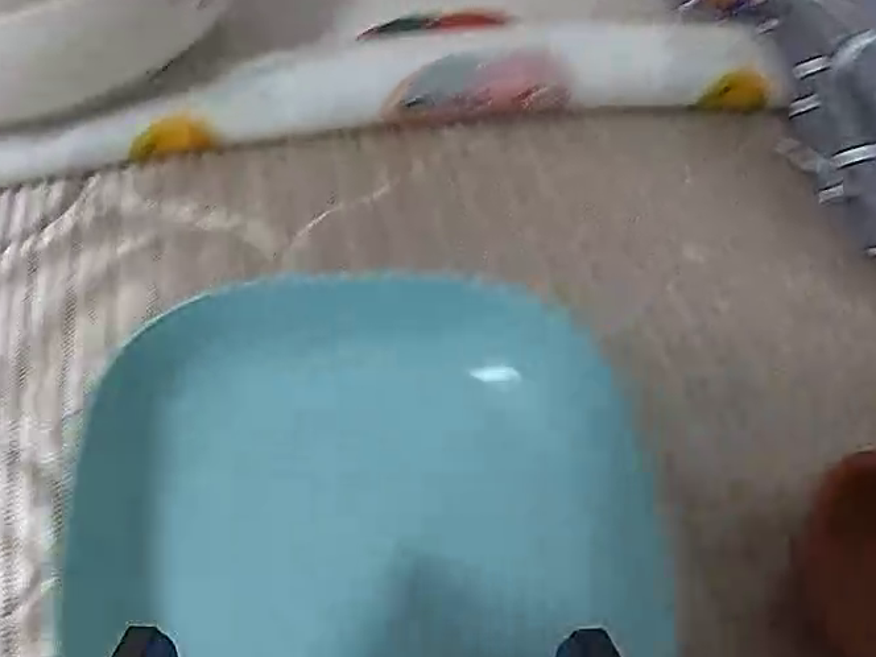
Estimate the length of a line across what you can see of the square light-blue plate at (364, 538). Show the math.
Actual span ≈ 14.3 cm
Edge pixels: (57, 557), (669, 536)
Span in pixels = √((669 - 57)² + (557 - 536)²) = 612 px
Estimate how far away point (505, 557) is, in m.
0.208
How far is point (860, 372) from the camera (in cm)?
25.4
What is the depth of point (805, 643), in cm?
20.5
